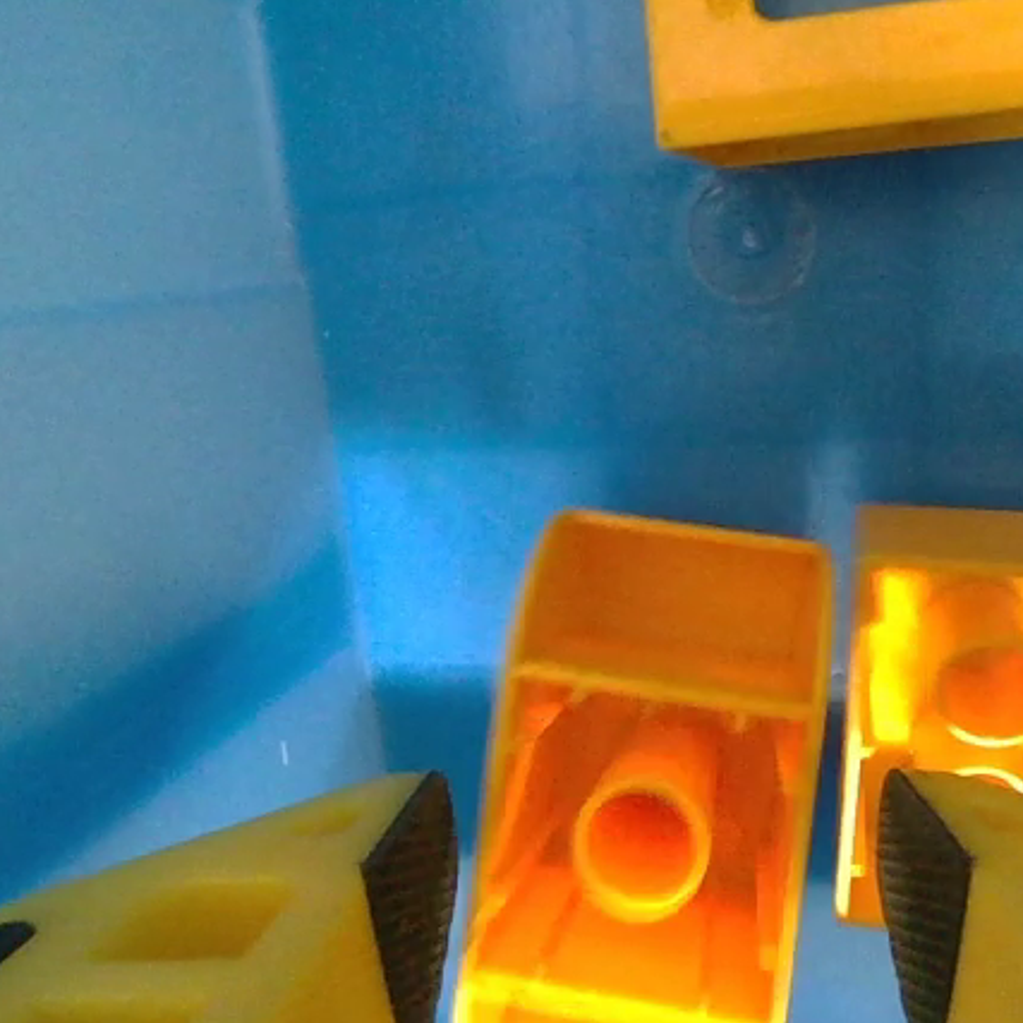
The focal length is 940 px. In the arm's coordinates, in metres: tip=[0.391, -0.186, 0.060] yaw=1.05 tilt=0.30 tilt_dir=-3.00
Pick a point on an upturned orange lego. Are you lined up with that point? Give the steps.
Upturned orange lego: at (640, 808)
Where the gripper would land: (668, 807)
Offset right in the image ~ -0.003 m
Offset up in the image ~ -0.004 m
Image right, in the arm's axes = (cos(yaw), sin(yaw)) = (cos(1.05), sin(1.05)) = (0.498, 0.867)
Image up, in the arm's axes = (-sin(yaw), cos(yaw)) = (-0.867, 0.498)
Move = offset right * image right + offset up * image up = -0.003 * (0.498, 0.867) + (-0.004) * (-0.867, 0.498) = (0.002, -0.005) m
Goal = tip + move = (0.391, -0.186) + (0.002, -0.005) = (0.393, -0.191) m
Distance to move = sqrt(0.002**2 + (-0.005)**2) = 0.005 m
Lined up (within 0.02 m)? 0.005 < 0.02, so yes
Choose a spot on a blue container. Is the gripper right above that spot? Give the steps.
Blue container: at (164, 377)
Where the gripper would land: (668, 807)
Offset right in the image ~ -0.059 m
Offset up in the image ~ 0.042 m
Image right, in the arm's axes = (cos(yaw), sin(yaw)) = (cos(1.05), sin(1.05)) = (0.498, 0.867)
Image up, in the arm's axes = (-sin(yaw), cos(yaw)) = (-0.867, 0.498)
Move = offset right * image right + offset up * image up = -0.059 * (0.498, 0.867) + 0.042 * (-0.867, 0.498) = (-0.066, -0.030) m
Goal = tip + move = (0.391, -0.186) + (-0.066, -0.030) = (0.325, -0.216) m
Distance to move = sqrt((-0.066)**2 + (-0.030)**2) = 0.072 m
Lined up (within 0.02 m)? 0.072 >= 0.02, so no
